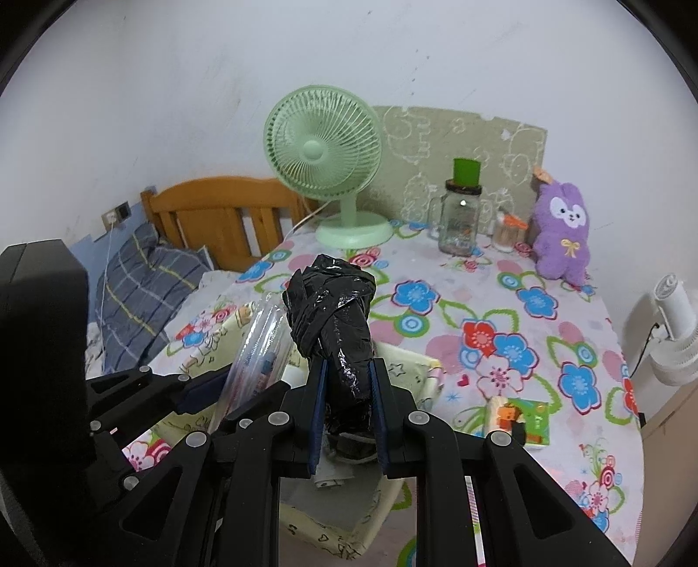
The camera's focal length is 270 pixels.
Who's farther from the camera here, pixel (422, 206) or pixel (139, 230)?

It would be pixel (139, 230).

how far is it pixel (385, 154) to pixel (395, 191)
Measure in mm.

The distance is about 95 millimeters.

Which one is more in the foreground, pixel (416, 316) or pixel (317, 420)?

Pretty sure it's pixel (317, 420).

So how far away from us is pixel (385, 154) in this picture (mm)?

564 millimeters.

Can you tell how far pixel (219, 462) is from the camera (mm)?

63 millimeters, roughly.

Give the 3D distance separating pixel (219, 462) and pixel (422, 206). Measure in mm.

They're about 648 millimeters apart.

